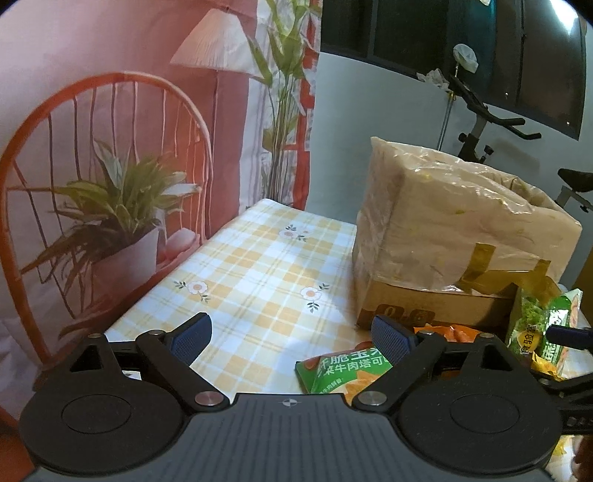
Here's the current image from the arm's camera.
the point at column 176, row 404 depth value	5.5 centimetres
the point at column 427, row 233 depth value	25.7 centimetres
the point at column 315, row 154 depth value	121.5 centimetres
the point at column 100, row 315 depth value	33.8 centimetres
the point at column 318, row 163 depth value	124.4 centimetres
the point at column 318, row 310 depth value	37.3 centimetres
